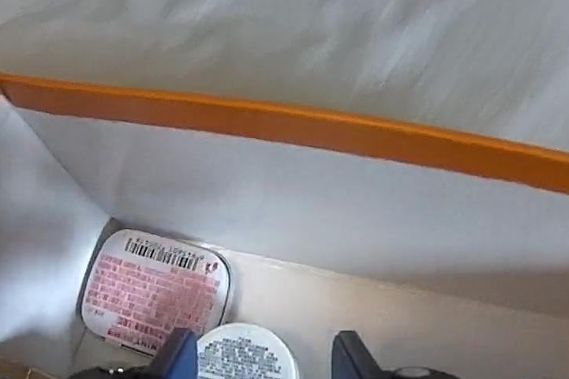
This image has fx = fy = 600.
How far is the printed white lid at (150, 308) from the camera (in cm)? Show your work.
True size: about 4.3 cm
Edge pixels: (137, 351), (173, 240)
Apparent size = sqrt((173 - 137)^2 + (351 - 240)^2) = 117 px
Distance = focal length * true size / apparent size = 600 * 4.3 / 117 = 22.1 cm
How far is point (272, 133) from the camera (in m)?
0.131
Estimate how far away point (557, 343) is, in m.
0.190
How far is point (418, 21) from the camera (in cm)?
26.8
